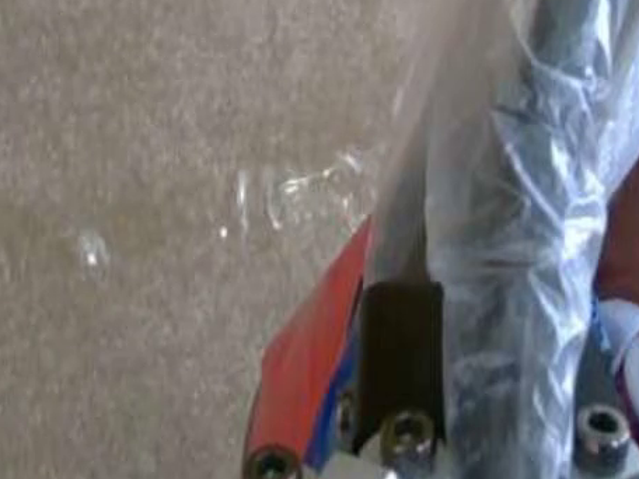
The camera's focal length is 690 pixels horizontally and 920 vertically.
Note to self: check how much farther the spot at (359,24) is from the camera than the carpet near (4,230). (in millimetres) Answer: ~183 mm
Depth estimate for the spot at (387,415), please. (in millimetres) Answer: ~106 mm
Verify: the spot at (521,65) has smaller depth from the camera than the spot at (129,119). True or false? Answer: true
Which is the more faraway one, the spot at (79,287) or the spot at (593,76)? Answer: the spot at (79,287)
The spot at (276,478) is how far from the camera in millimetres? Answer: ~93 mm
